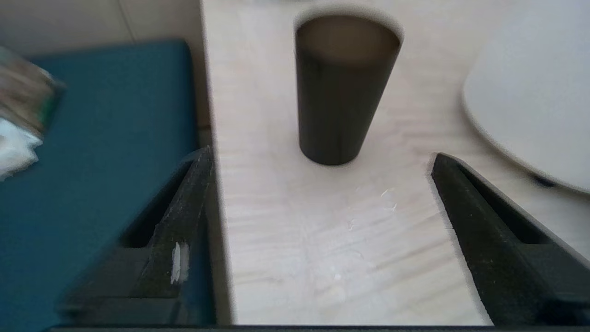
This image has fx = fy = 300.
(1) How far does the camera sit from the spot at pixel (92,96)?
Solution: 80.0 cm
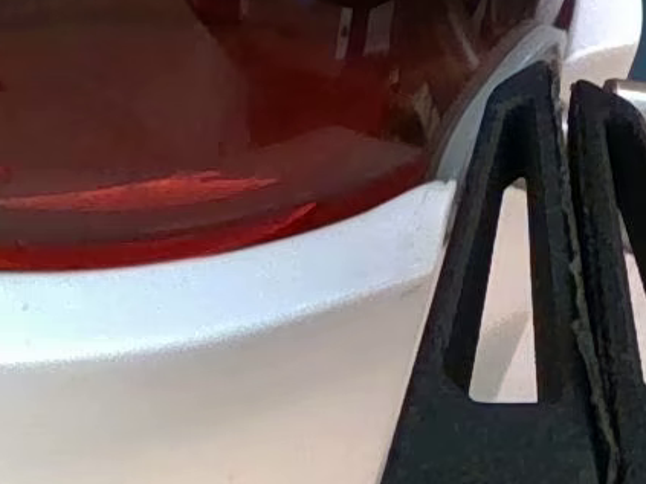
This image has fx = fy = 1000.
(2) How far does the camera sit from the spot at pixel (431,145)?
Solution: 14.5 cm
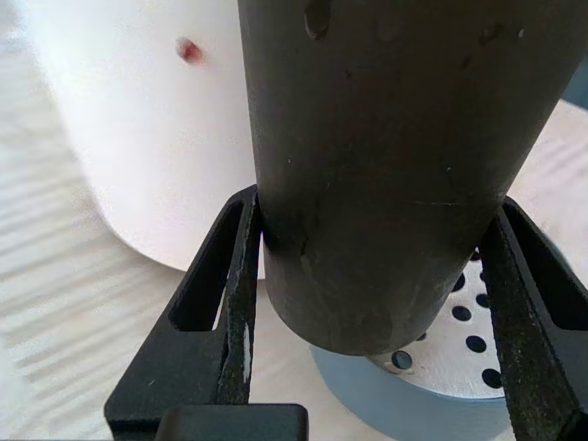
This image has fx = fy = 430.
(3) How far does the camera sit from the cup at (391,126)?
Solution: 7.3 cm
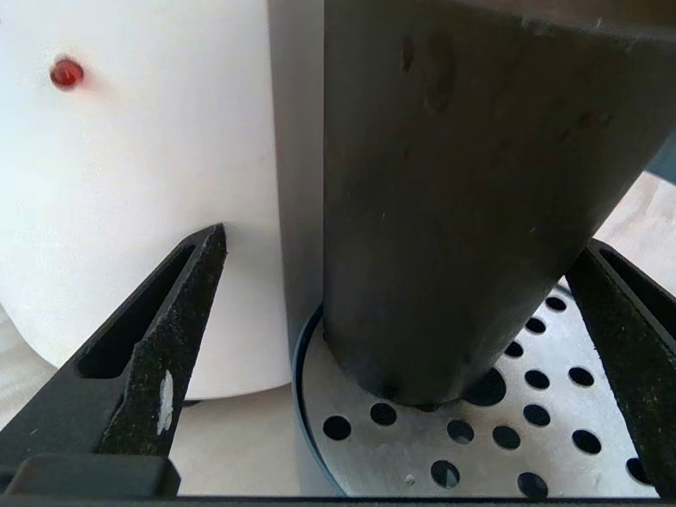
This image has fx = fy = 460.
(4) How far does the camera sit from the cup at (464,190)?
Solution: 7.5 cm
